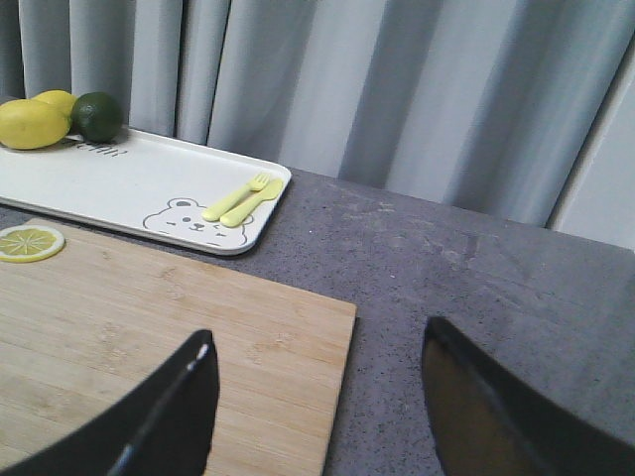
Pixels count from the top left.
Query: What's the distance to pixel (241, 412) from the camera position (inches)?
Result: 12.7 in
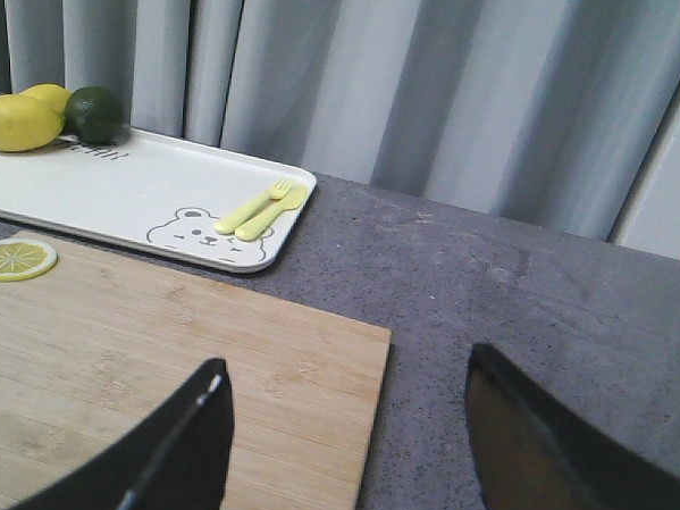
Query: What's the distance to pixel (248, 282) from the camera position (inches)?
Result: 19.7 in
